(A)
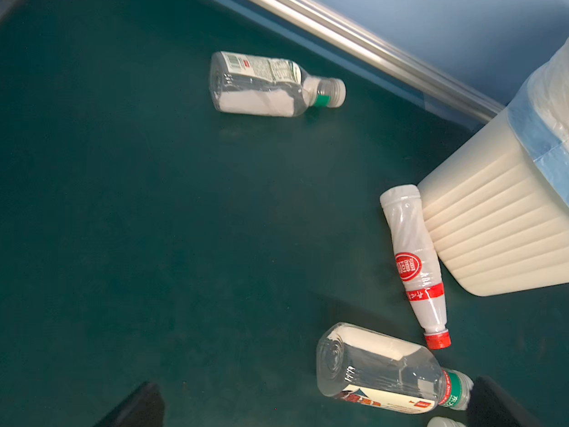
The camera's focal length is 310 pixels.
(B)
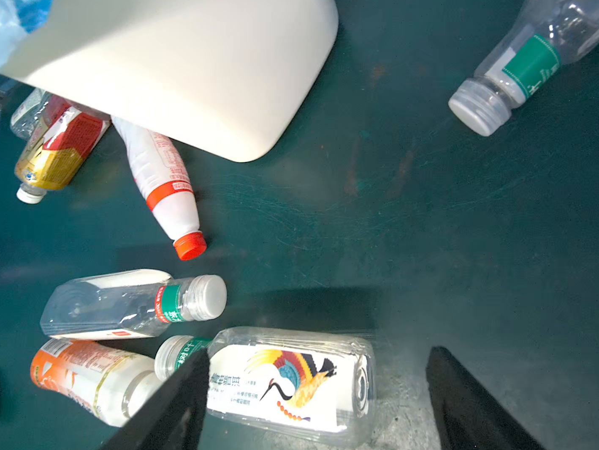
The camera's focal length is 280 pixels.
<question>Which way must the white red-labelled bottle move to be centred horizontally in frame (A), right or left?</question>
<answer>left</answer>
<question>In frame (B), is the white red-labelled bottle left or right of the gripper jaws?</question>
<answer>left</answer>
